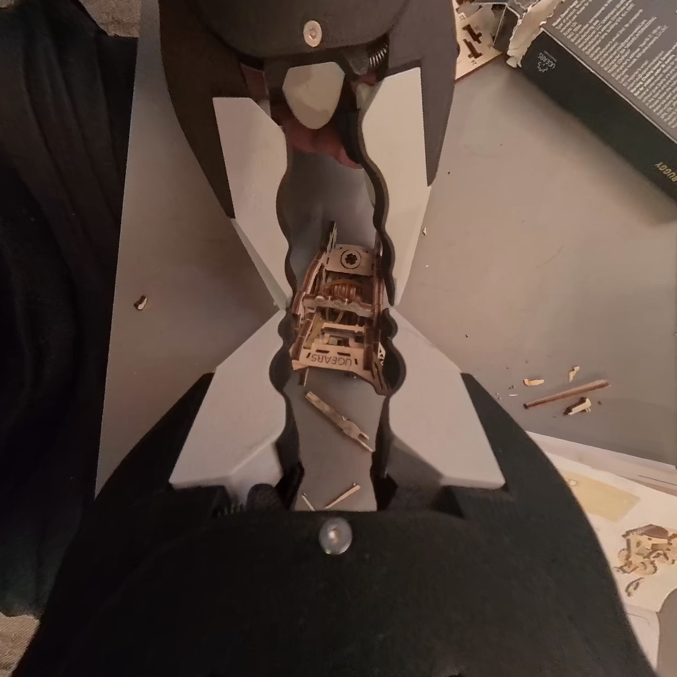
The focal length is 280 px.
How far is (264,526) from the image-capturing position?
0.050 meters

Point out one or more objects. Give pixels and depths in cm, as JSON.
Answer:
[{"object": "dark box", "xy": [604, 73], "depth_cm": 17.2}, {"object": "model", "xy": [337, 304], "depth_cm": 14.9}, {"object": "loose wooden strip", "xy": [339, 421], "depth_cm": 18.7}]

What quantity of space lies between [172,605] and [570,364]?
9.15 inches

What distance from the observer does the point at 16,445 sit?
18.4 centimetres

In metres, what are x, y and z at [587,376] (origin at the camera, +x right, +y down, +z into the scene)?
(0.165, 0.025, 0.188)

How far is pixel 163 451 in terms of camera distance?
67 millimetres

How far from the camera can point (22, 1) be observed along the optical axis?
213mm

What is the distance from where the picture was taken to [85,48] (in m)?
0.214

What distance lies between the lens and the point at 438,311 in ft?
0.634

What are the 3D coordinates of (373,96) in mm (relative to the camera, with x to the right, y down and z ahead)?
(13, -91, 107)

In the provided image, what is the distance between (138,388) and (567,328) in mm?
292

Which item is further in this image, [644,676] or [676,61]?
[676,61]

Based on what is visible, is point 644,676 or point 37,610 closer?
point 644,676

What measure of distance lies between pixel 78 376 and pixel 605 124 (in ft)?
1.286

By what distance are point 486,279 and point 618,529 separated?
0.161 meters

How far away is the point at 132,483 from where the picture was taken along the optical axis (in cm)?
6.1

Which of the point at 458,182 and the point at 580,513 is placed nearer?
the point at 580,513

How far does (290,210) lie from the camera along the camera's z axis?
19.9 centimetres
